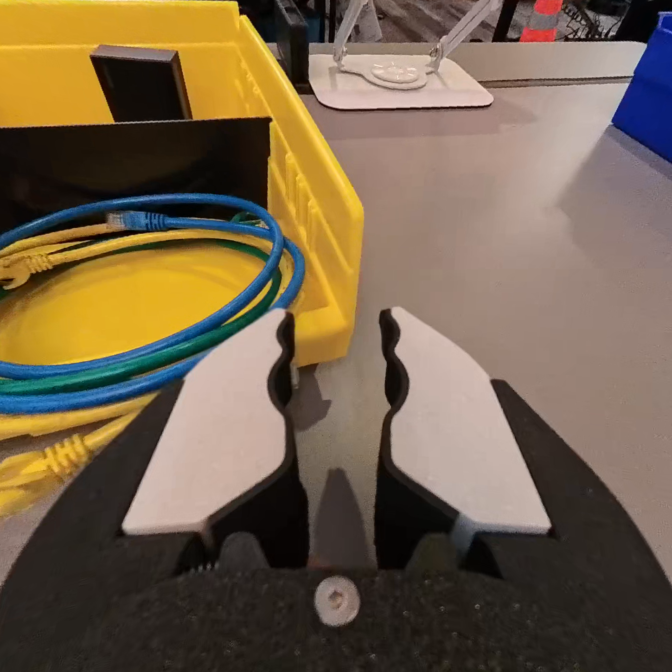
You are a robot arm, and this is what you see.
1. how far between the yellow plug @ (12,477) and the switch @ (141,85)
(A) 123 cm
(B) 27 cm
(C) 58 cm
B
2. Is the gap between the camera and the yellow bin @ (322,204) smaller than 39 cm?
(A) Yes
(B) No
A
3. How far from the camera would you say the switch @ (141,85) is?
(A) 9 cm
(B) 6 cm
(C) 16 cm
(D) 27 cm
D
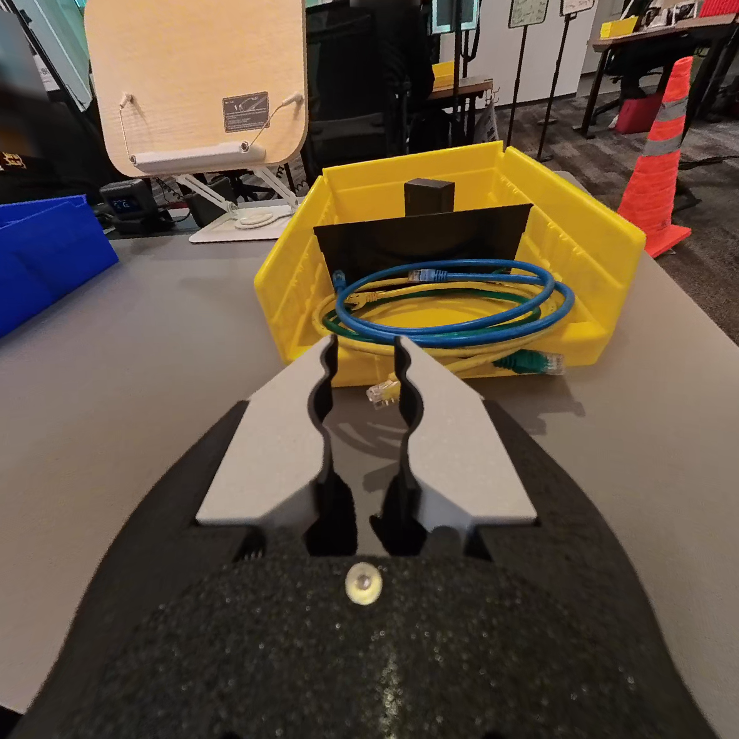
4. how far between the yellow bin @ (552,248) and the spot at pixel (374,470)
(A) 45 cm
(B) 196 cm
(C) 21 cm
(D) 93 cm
C
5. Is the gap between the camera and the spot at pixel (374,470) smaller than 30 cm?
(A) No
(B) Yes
B
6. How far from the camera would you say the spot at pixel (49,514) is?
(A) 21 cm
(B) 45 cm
A
